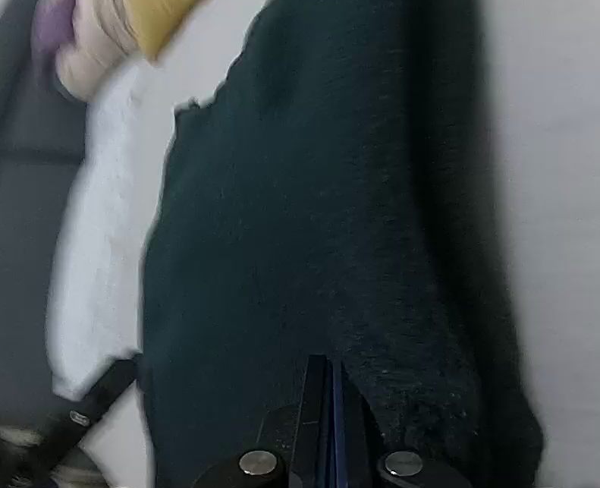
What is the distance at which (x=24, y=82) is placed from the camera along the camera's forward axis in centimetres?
152.1

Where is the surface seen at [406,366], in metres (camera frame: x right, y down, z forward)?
(0.026, 0.029, 0.109)

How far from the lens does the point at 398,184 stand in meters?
0.13

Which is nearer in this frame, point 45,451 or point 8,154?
point 45,451

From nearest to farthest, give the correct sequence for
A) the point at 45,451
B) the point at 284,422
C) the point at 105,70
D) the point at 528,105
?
the point at 284,422 < the point at 528,105 < the point at 45,451 < the point at 105,70

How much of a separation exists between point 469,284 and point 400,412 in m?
0.05

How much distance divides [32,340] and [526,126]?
1596 mm

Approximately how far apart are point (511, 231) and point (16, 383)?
160.8 centimetres

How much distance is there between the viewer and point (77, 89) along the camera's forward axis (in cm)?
129.2

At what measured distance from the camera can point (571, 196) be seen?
0.11m

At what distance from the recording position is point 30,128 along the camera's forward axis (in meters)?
1.50

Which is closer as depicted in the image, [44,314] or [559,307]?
[559,307]

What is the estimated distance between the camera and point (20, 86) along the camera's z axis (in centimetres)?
151.2

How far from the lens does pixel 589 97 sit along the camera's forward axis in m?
0.11

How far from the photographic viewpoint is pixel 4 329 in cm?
132.5

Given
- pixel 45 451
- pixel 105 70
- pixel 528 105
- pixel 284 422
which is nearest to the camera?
pixel 284 422

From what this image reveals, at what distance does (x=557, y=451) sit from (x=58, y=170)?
171.0cm

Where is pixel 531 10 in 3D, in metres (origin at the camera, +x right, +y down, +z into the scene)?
(0.075, -0.079, 0.130)

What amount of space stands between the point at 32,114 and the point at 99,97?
1.356 ft

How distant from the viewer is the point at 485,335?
0.409ft

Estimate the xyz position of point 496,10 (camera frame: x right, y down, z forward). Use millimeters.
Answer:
(69, -85, 144)

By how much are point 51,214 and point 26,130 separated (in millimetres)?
345

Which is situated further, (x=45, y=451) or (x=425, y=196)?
(x=45, y=451)
